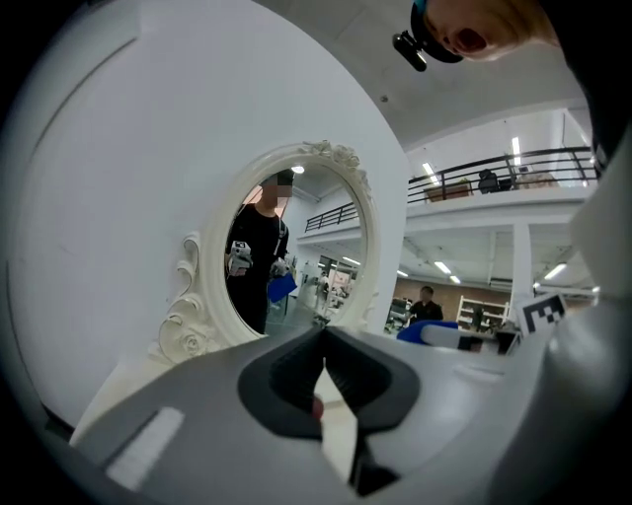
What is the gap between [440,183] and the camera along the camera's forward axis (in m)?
2.361

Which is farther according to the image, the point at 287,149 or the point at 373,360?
the point at 287,149

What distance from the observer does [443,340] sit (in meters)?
0.136

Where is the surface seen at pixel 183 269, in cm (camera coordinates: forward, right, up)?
(24.7, -28.6, -3.4)

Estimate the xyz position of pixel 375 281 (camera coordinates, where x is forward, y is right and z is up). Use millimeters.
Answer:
(528, 206, -105)

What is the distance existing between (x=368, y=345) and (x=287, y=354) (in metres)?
0.044

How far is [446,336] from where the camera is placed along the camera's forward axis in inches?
5.31

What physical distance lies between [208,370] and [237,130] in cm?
47.9

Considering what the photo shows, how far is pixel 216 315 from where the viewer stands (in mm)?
276

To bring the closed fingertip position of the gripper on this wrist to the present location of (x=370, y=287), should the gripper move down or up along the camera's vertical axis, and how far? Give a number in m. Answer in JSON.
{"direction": "down", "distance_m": 0.071}

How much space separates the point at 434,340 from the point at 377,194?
58.1 cm

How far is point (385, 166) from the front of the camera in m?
0.644

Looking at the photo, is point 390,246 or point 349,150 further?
point 390,246

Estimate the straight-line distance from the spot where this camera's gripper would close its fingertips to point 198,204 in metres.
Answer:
0.354

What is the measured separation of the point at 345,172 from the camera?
0.459 metres

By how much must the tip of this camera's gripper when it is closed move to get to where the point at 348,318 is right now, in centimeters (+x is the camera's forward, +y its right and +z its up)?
(37.5, 8.8, -17.0)

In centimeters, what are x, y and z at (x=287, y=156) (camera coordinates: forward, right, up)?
(35.1, -8.5, 25.8)

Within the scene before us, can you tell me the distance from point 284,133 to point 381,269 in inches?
23.72

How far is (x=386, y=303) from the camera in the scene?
2.094 ft

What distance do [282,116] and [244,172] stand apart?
0.248 meters

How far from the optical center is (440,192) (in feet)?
7.675

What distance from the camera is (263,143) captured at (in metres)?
0.327

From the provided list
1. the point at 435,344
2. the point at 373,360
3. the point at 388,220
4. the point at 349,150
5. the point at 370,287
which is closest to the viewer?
the point at 373,360

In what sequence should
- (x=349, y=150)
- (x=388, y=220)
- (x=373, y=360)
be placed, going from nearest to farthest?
1. (x=373, y=360)
2. (x=349, y=150)
3. (x=388, y=220)

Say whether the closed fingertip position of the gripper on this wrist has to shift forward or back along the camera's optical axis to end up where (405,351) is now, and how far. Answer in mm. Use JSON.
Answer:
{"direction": "back", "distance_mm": 48}

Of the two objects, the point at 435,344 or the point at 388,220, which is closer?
the point at 435,344

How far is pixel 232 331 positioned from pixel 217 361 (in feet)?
1.026
